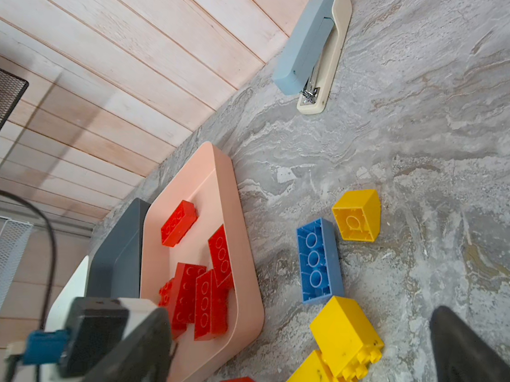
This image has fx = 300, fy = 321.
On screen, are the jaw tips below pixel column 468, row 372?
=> No.
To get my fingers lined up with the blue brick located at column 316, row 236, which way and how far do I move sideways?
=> Right 1.9 cm.
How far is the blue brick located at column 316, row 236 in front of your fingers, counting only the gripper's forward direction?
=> 16.1 cm.
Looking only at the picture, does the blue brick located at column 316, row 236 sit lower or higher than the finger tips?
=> Higher.
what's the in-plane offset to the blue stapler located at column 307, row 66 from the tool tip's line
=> Right 1.3 cm, up 1.2 cm.
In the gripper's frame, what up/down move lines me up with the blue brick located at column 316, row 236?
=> Down 11.0 cm.
